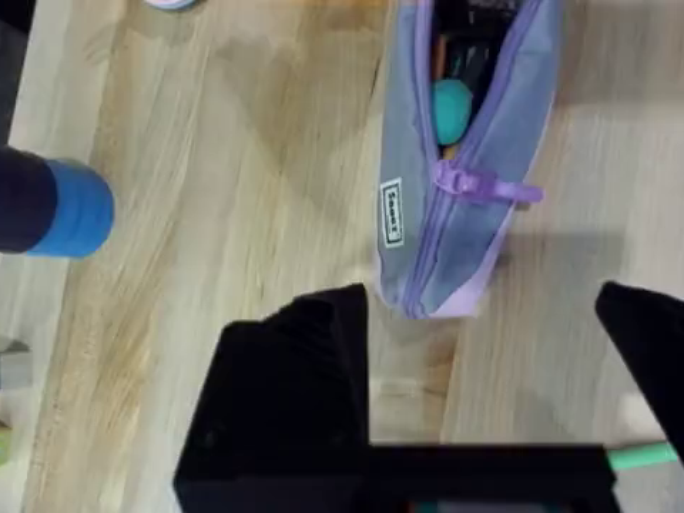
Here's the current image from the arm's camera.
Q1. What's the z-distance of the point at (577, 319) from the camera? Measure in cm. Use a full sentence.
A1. In this image, the depth of the point at (577, 319) is roughly 32.6 centimeters.

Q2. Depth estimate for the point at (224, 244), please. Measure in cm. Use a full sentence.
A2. The z-distance from the camera to the point at (224, 244) is 40.0 centimeters.

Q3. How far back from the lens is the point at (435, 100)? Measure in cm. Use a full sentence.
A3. The depth at the point at (435, 100) is 30.8 centimeters.

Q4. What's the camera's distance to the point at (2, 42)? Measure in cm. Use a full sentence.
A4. In this image, the depth of the point at (2, 42) is roughly 159.1 centimeters.

